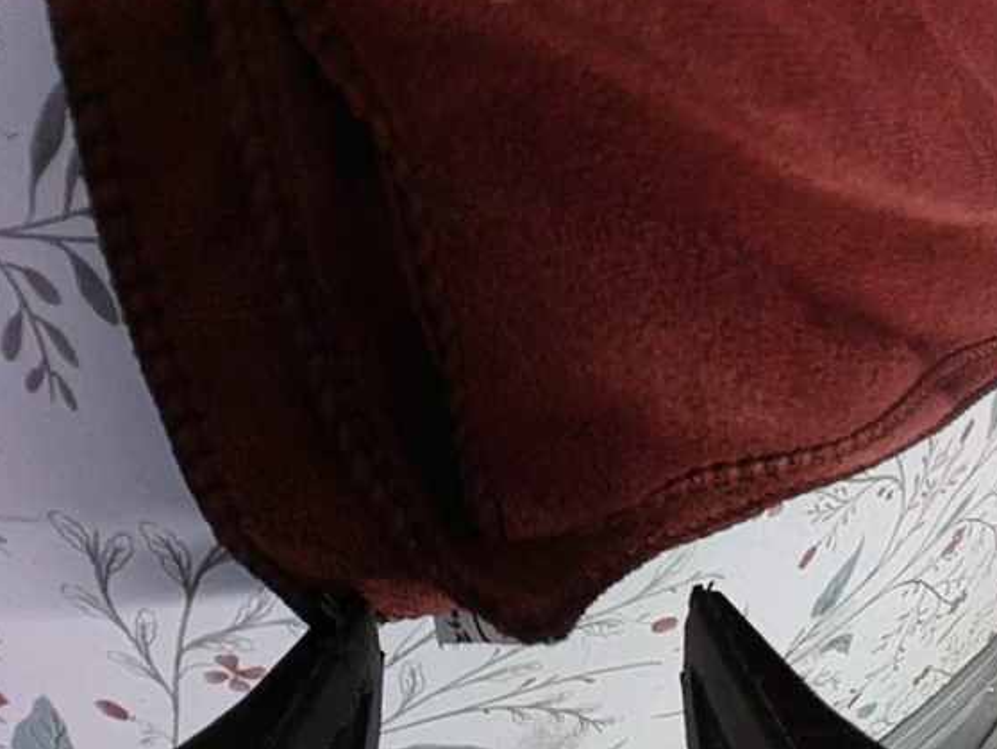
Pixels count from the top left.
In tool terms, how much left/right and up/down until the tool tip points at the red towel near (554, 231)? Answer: 0.3cm to the right, 6.2cm up
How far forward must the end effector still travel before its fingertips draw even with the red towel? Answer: Around 1.6cm
